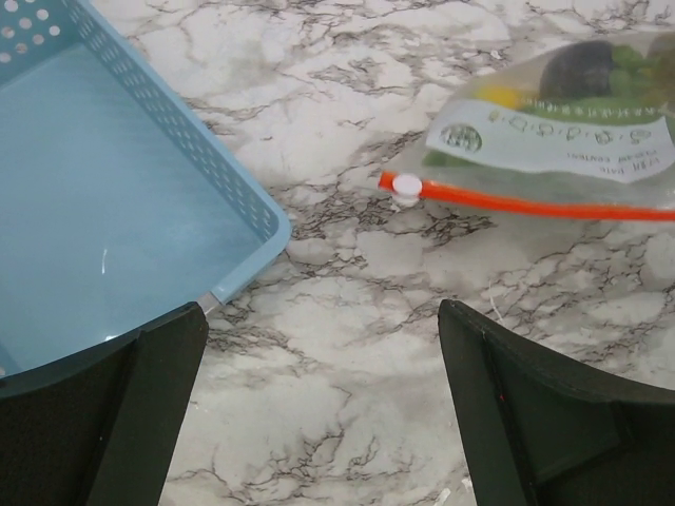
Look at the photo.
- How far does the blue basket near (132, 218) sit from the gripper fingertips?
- ~24.6 centimetres.
